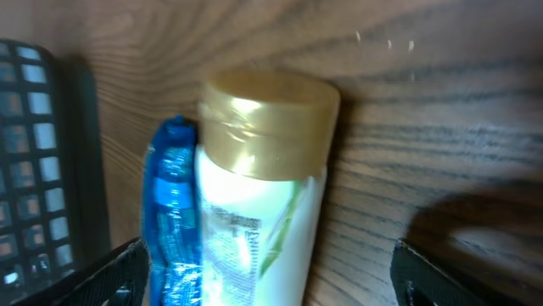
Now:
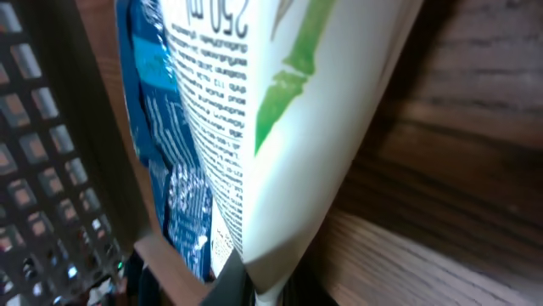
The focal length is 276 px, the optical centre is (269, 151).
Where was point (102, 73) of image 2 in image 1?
[104, 148]
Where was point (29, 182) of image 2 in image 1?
[16, 236]
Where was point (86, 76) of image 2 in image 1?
[89, 146]
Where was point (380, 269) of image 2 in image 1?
out of view
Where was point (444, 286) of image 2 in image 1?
out of view
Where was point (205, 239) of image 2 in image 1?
out of view
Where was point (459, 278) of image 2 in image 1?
out of view
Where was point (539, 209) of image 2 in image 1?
out of view
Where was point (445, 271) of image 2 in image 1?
out of view
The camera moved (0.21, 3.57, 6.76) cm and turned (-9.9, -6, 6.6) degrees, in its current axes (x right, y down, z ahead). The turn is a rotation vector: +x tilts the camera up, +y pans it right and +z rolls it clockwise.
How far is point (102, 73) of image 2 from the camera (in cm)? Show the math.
Same point in image 1: (104, 148)
Lens distortion: small
With the camera's turn undone = (104, 148) rotated by (9.9, 6, -6.6) degrees = (138, 118)
Shift in y = 118 − 73 = 45 px
Pixels from centre = 118 − 151 = -33 px
Depth = (focal length × move down − pixels from centre × move ahead) / shift = (276 × 3.57 − (-33) × 6.76) / 45 = (985.32 − (-223.08)) / 45 = 1208.4 / 45 = 26.9 cm
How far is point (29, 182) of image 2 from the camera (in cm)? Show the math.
Same point in image 1: (16, 236)
Lens distortion: small
With the camera's turn undone = (16, 236) rotated by (9.9, 6, -6.6) degrees = (81, 205)
Shift in x = 81 − 29 = 52 px
Pixels from centre = 81 − 269 = -188 px
Depth = (focal length × move right − pixels from centre × move ahead) / shift = (276 × 0.21 − (-188) × 6.76) / 52 = (57.96 − (-1270.88)) / 52 = 1328.84 / 52 = 25.6 cm
